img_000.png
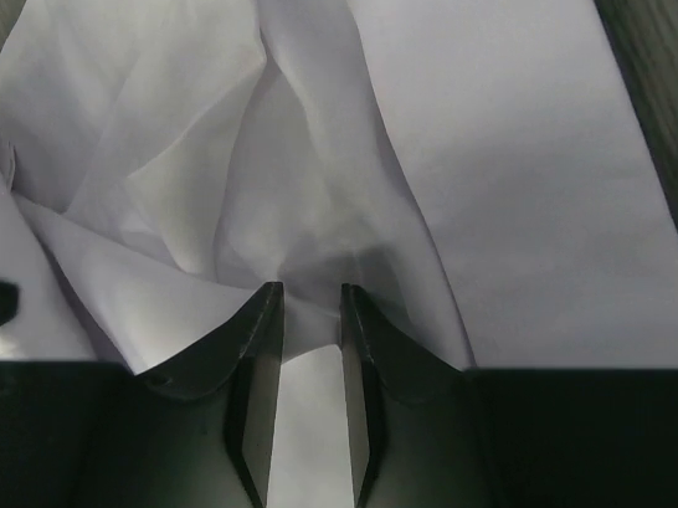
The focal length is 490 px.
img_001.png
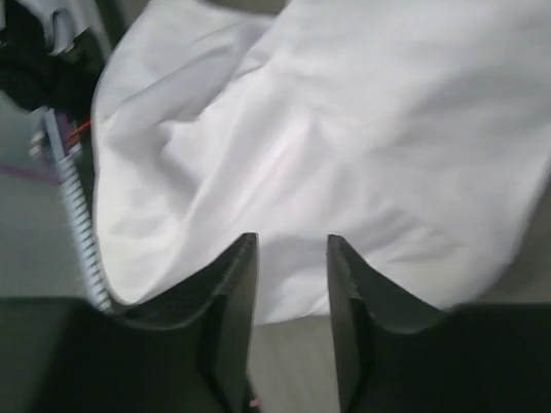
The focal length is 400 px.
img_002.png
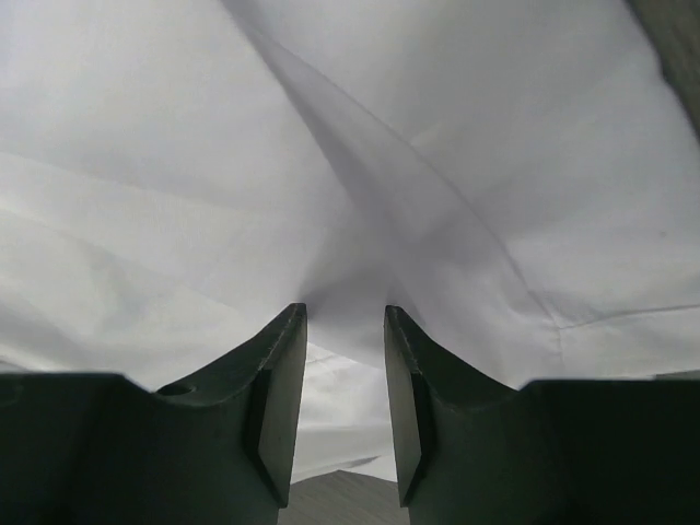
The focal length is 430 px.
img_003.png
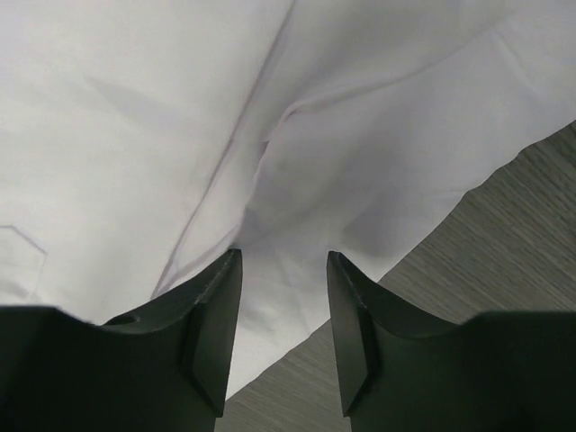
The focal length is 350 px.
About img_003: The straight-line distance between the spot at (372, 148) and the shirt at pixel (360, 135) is 0.7 cm.
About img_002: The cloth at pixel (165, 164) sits 16.2 cm from the camera.
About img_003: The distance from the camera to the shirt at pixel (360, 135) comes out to 13.5 cm.
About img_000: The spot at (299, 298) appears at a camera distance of 15.4 cm.
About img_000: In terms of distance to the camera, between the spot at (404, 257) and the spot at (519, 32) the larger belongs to the spot at (404, 257).
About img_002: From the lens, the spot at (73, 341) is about 24.2 cm away.
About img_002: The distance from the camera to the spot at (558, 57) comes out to 12.4 cm.
